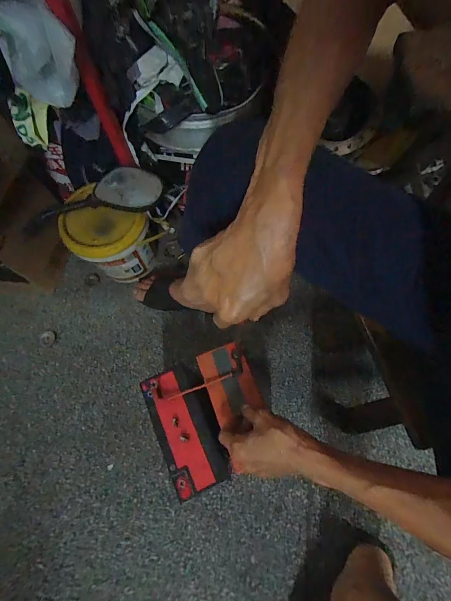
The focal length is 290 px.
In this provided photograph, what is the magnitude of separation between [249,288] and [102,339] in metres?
0.528

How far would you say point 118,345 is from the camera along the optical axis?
649 millimetres

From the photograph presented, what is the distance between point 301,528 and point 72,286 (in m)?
0.700

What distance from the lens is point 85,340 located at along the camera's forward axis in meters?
0.655

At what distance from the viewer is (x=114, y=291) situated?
69.5cm

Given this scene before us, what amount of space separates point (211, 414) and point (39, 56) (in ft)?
1.769

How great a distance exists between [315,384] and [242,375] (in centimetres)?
23.1

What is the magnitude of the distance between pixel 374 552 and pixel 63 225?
768 millimetres

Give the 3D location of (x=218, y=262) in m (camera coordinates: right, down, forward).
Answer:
(-0.006, -0.031, 0.239)

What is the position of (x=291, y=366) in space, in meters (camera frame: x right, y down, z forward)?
(0.142, 0.141, 0.619)

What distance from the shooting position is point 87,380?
0.618 meters

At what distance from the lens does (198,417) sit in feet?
1.426

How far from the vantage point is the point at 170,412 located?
0.424m

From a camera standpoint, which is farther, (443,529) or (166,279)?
(166,279)

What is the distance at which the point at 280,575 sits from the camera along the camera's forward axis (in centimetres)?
48.6

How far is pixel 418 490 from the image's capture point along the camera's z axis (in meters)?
0.243

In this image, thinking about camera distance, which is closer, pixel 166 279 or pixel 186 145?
pixel 186 145

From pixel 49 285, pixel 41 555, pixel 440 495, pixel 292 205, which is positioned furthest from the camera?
pixel 49 285

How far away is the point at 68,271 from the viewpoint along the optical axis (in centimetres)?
70.6

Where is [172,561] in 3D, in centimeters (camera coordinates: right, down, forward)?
(-9.2, 45.3, 49.7)

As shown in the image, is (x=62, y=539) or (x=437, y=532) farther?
(x=62, y=539)

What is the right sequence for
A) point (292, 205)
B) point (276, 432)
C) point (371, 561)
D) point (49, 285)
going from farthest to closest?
point (49, 285)
point (371, 561)
point (276, 432)
point (292, 205)

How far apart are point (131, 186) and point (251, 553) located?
2.310 ft
